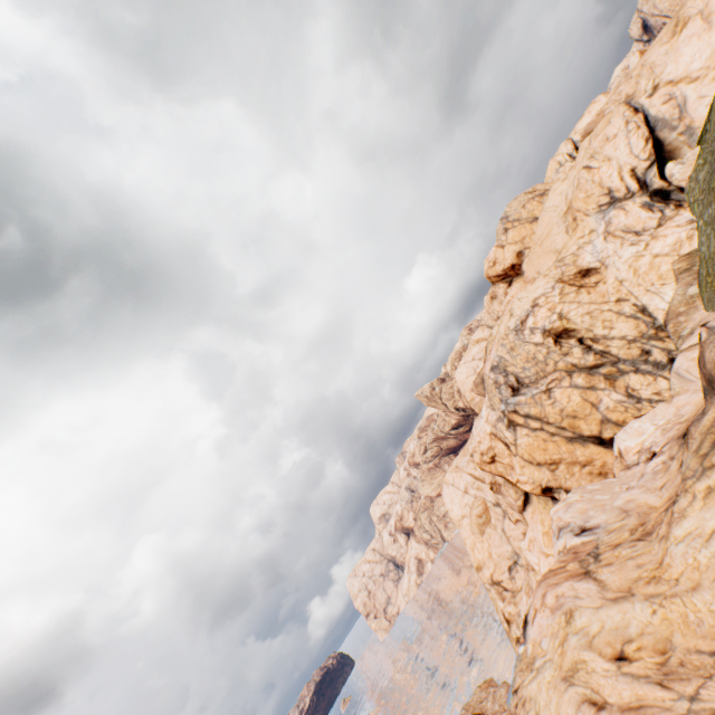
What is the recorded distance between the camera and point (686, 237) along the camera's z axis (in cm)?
2634

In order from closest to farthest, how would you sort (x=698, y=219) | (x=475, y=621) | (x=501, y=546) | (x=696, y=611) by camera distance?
(x=696, y=611) → (x=698, y=219) → (x=501, y=546) → (x=475, y=621)

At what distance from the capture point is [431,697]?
2591 inches

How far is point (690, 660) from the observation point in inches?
368

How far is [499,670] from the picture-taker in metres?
49.3

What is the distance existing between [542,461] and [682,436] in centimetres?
1782

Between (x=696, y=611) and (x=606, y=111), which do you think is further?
(x=606, y=111)

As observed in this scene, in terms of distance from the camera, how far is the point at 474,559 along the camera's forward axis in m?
57.0

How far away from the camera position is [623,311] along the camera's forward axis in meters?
28.9

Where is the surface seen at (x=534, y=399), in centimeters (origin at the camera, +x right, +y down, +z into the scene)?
(1565, 370, 3159)

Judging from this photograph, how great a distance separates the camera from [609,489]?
1973cm

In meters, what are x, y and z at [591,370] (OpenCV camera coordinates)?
(18.89, 1.04, 28.86)

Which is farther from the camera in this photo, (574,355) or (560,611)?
(574,355)

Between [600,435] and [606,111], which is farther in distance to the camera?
[606,111]

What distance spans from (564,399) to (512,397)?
15.0 ft

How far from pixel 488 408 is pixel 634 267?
58.4 feet

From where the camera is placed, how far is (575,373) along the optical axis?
96.7ft

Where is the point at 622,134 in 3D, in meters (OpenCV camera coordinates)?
(22.11, -18.58, 29.80)

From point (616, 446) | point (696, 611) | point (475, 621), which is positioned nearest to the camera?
point (696, 611)

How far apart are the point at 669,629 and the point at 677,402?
43.8 feet

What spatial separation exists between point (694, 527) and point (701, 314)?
607 inches

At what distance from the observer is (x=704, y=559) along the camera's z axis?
1103 centimetres

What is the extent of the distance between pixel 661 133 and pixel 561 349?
18832mm
